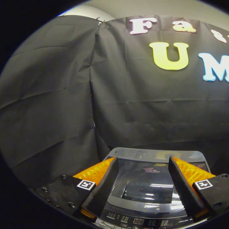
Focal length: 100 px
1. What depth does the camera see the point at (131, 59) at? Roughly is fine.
0.70 metres
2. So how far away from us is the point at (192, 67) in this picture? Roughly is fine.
0.55 metres
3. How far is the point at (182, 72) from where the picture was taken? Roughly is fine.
0.60 metres
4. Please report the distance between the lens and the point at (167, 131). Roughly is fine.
0.72 metres
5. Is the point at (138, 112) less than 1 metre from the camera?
Yep
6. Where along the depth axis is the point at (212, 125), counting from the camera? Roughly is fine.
0.54 metres
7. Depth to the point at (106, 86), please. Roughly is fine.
0.75 metres
